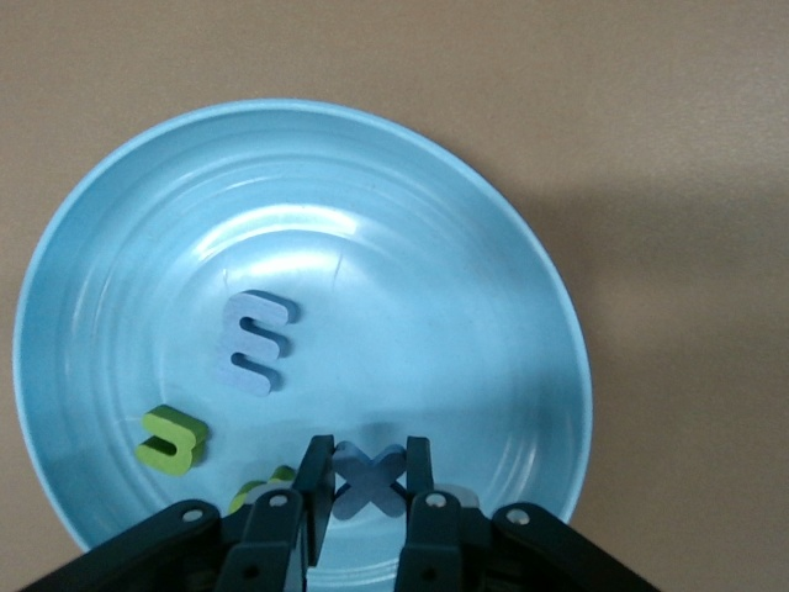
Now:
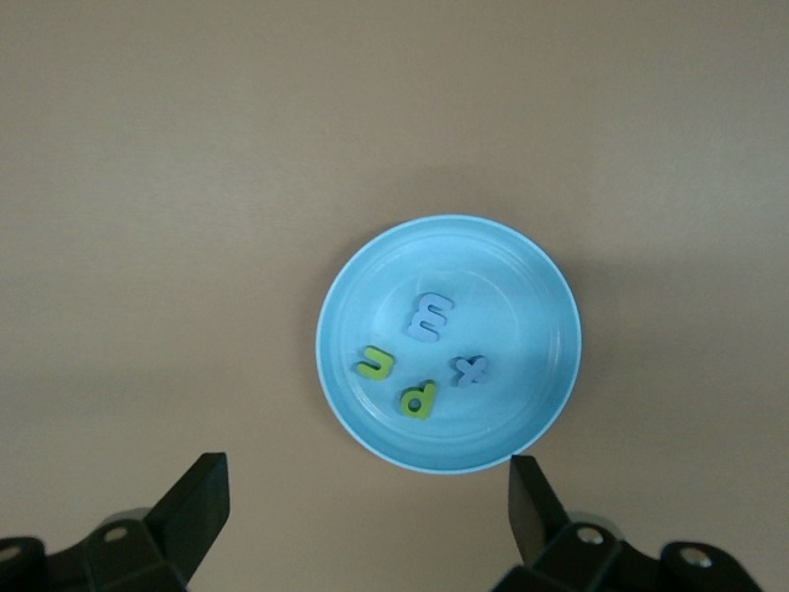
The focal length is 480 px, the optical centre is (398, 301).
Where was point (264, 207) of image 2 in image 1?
out of view
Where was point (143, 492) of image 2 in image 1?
out of view
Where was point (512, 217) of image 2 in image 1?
[401, 101]
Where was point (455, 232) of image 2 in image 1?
[266, 151]
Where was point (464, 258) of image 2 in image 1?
[304, 208]
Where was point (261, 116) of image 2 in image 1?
out of view
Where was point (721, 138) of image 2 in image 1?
out of view
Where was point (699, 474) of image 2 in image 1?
out of view
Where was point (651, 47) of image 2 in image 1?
out of view
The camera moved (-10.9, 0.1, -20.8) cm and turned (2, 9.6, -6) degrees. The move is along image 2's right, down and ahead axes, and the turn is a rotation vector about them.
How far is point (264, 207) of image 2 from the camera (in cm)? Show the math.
Same point in image 1: out of view, so can't triangulate
Depth ~ 36.7 cm
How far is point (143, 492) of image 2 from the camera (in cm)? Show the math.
Same point in image 1: out of view, so can't triangulate
Depth ~ 39.7 cm
